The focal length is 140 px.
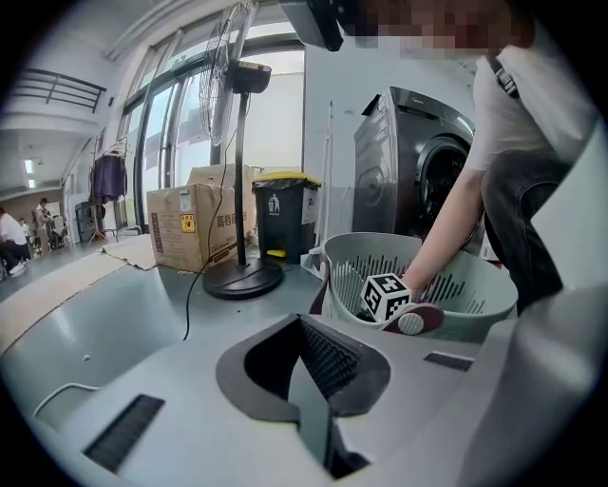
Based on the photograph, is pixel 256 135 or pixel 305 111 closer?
pixel 305 111

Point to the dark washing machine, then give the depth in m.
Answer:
[418,162], 0.366 m

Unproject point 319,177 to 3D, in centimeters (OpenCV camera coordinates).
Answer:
(14.0, -52.5, 105.3)

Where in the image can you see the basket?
[475, 319]

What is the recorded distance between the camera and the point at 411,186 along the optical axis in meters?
0.391

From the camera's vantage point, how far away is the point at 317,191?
3.024 ft

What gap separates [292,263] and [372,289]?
0.668 metres

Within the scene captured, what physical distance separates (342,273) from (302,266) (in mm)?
527

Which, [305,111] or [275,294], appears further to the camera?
[305,111]

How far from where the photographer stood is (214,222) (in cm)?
74.3

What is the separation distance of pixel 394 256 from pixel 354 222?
537 millimetres

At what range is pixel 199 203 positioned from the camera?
24.04 inches

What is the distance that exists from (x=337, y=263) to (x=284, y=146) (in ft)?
4.631

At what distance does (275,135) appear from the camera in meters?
1.240

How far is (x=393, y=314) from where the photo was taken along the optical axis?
226 millimetres

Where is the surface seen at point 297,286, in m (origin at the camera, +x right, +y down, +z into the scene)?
(-0.018, 0.196, 0.655)

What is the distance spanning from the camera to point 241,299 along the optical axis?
536mm

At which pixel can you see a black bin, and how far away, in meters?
[285, 214], 0.824 meters

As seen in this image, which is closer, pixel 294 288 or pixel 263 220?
pixel 294 288

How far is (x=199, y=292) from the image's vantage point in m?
0.542

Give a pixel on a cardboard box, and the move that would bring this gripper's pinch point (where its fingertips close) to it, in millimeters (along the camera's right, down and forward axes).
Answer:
[195,224], offset (-532, -156, 501)
